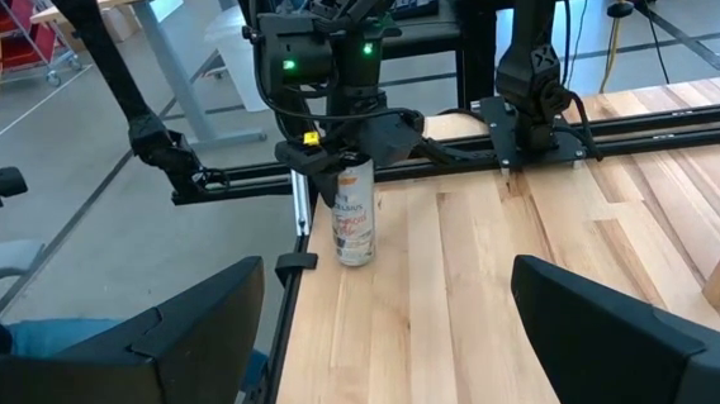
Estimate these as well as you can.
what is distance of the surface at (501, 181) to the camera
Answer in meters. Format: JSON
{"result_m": 0.64}
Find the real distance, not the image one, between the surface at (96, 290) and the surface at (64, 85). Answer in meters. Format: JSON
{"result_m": 3.25}
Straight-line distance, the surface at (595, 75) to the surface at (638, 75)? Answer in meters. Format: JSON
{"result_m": 0.21}
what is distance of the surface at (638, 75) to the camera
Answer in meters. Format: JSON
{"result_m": 2.27}
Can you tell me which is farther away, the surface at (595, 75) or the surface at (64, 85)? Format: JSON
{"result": "surface at (64, 85)"}
